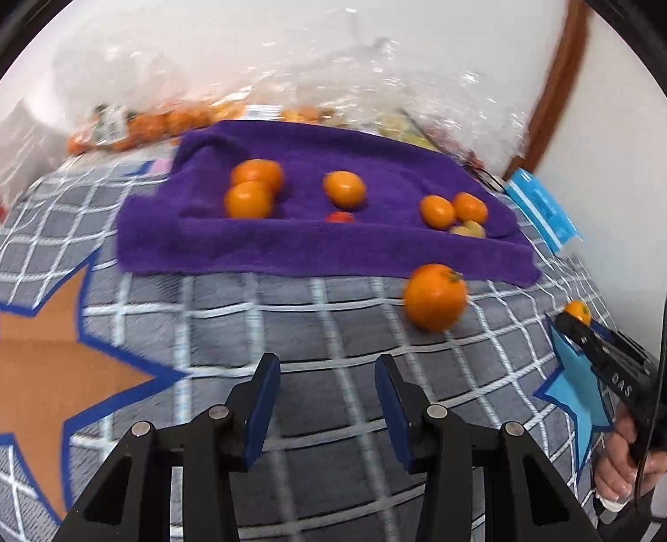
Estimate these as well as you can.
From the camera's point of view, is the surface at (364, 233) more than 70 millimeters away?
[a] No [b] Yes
[b]
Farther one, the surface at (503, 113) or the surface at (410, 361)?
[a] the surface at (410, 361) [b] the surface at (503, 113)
[b]
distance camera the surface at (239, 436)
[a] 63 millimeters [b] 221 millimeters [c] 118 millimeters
[a]
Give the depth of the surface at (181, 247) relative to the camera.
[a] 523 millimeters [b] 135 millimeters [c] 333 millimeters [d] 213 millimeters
[b]
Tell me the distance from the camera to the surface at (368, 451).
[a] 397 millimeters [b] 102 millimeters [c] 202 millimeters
[b]
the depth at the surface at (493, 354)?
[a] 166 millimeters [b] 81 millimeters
[a]
